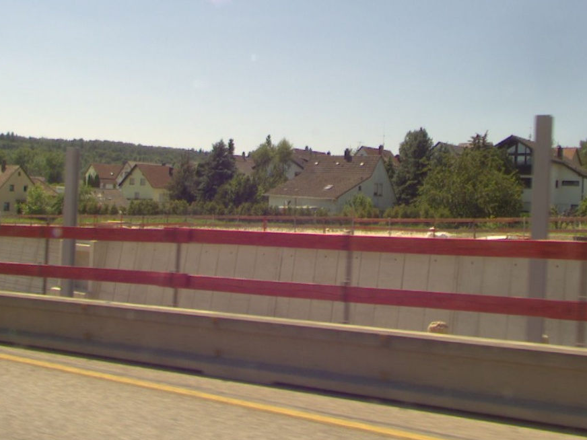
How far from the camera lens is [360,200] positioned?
6802 centimetres

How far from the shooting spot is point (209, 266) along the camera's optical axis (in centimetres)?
3929

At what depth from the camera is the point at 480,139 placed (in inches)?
2914

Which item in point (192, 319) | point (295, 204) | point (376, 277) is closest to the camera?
point (376, 277)

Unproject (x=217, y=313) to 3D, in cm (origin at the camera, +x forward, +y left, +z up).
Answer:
(3835, 442, -515)

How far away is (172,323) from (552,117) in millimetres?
31871

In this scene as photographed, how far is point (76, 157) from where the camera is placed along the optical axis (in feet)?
48.6

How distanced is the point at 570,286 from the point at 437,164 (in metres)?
46.9

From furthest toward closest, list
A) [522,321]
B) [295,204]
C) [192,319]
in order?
[295,204], [192,319], [522,321]

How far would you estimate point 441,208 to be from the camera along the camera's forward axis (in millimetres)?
56045

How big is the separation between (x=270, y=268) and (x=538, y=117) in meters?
28.2

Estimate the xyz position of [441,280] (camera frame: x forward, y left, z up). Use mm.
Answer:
(32800, -7165, -2842)

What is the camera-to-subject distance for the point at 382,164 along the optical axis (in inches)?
3020

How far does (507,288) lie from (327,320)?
9.25m

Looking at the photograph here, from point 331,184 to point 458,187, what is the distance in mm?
17423

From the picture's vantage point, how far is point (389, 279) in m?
34.1

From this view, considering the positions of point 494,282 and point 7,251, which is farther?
point 7,251

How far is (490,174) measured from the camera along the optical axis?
209ft

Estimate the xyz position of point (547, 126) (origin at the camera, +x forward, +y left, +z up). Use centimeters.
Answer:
(984, -372, 133)

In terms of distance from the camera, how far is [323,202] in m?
70.6

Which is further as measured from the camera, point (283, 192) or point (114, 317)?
point (283, 192)

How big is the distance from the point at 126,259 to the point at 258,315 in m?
10.6
